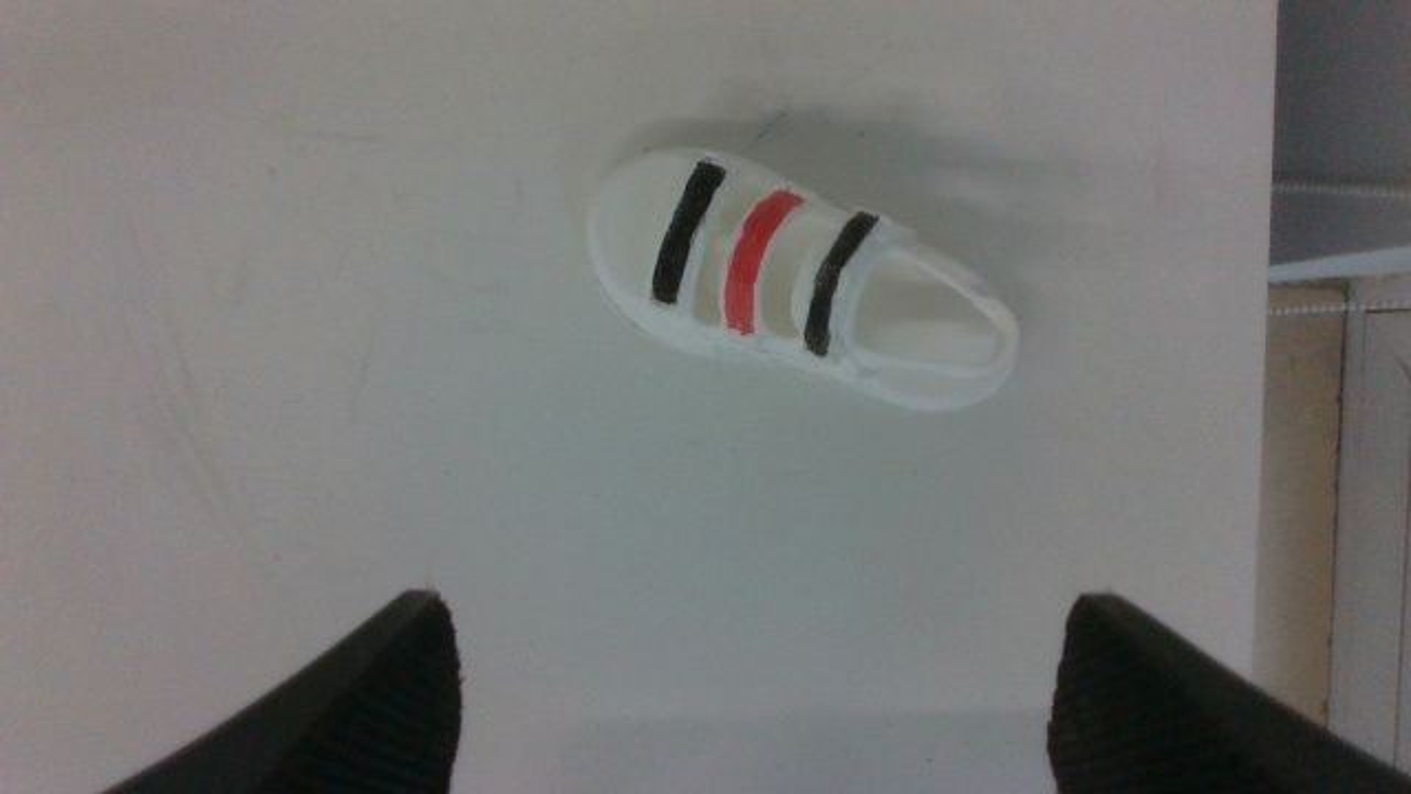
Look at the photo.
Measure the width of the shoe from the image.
4.4 centimeters
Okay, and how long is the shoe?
12.9 centimeters
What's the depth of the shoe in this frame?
25.6 centimeters
